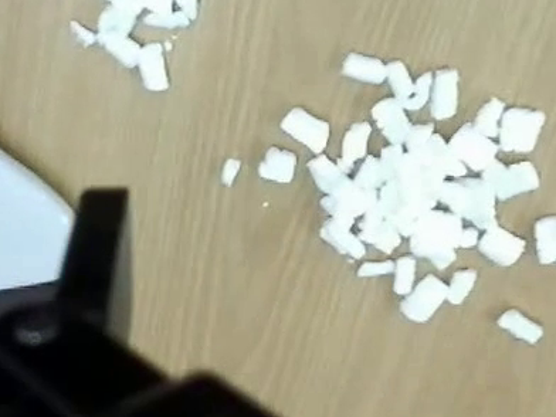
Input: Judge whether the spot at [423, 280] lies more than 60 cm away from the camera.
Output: Yes.
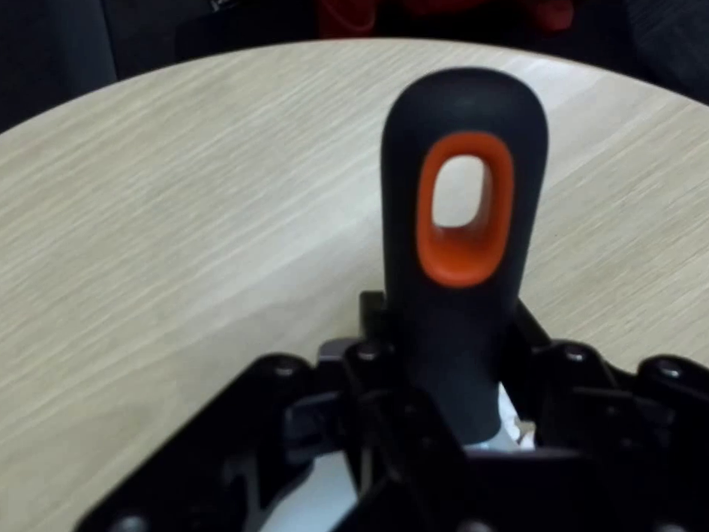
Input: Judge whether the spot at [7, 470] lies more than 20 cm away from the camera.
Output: Yes.
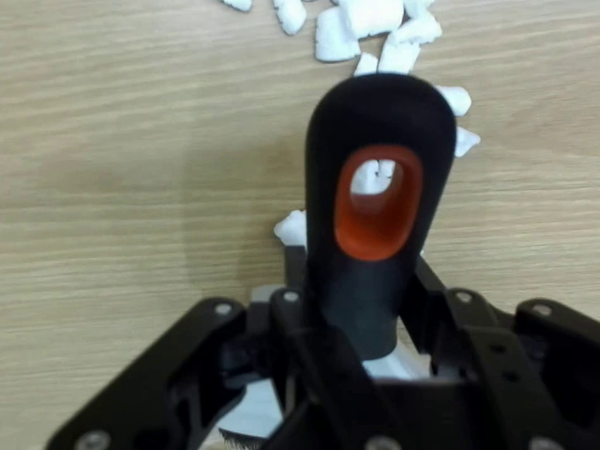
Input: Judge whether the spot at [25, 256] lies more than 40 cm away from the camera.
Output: No.
